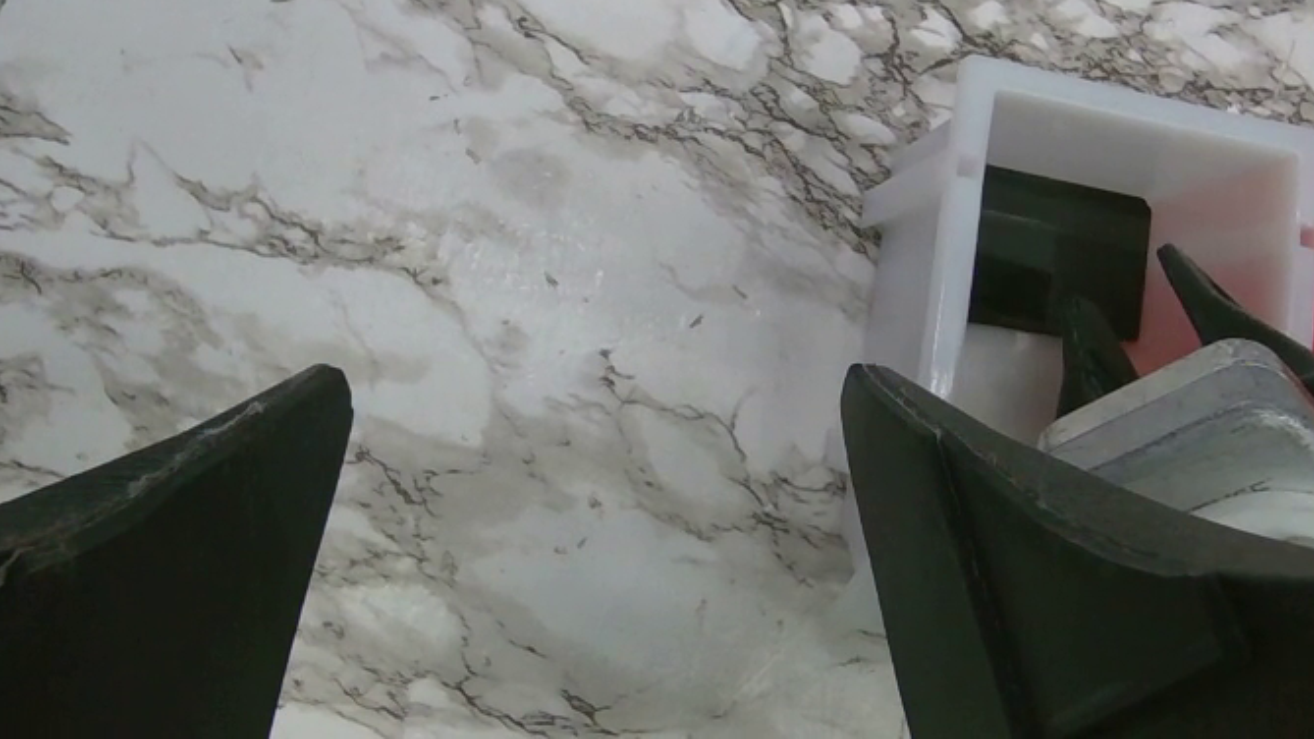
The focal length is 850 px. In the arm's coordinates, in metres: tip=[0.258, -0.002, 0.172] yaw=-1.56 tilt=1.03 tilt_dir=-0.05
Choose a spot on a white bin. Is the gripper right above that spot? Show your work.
White bin: pixel (1177, 150)
Where the gripper would land: (572, 398)
Gap right in the image: about 0.191 m
Gap up in the image: about 0.077 m
Image right, in the arm's axes = (cos(yaw), sin(yaw)) = (cos(-1.56), sin(-1.56)) = (0.011, -1.000)
Image up, in the arm's axes = (-sin(yaw), cos(yaw)) = (1.000, 0.011)
Move = gap right * image right + gap up * image up = 0.191 * (0.011, -1.000) + 0.077 * (1.000, 0.011) = (0.079, -0.190) m
Goal = tip + move = (0.258, -0.002) + (0.079, -0.190) = (0.337, -0.192) m
Distance to move = sqrt(0.079^2 + (-0.190)^2) = 0.206 m
Lined up (within 0.02 m)? 0.206 >= 0.02, so no
